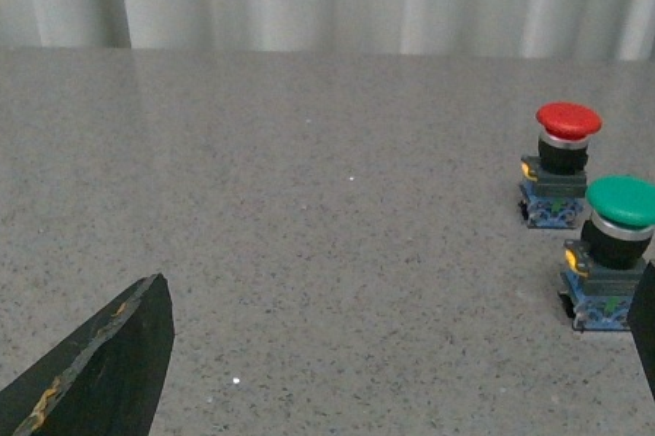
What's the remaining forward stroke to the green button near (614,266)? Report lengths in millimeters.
140 millimeters.
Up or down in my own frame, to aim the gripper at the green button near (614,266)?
Down.
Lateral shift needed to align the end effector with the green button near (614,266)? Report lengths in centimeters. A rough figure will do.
12 centimeters to the right.
